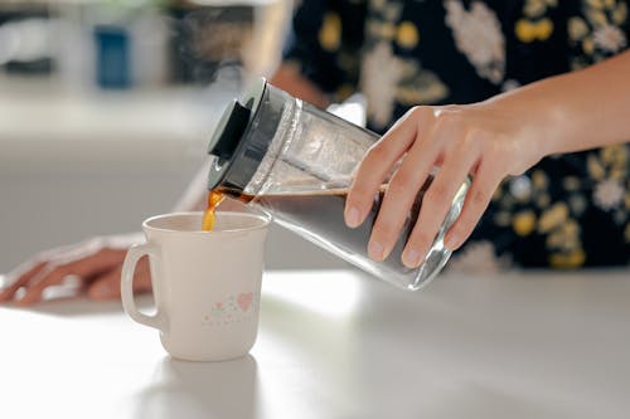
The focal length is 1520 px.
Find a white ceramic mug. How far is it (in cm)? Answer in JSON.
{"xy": [202, 282], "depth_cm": 100.8}
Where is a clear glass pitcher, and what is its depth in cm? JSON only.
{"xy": [311, 178], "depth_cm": 99.3}
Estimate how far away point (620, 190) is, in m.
1.39
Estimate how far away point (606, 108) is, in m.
1.08
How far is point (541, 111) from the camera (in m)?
1.03
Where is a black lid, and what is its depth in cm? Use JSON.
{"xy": [237, 142], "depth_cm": 95.0}
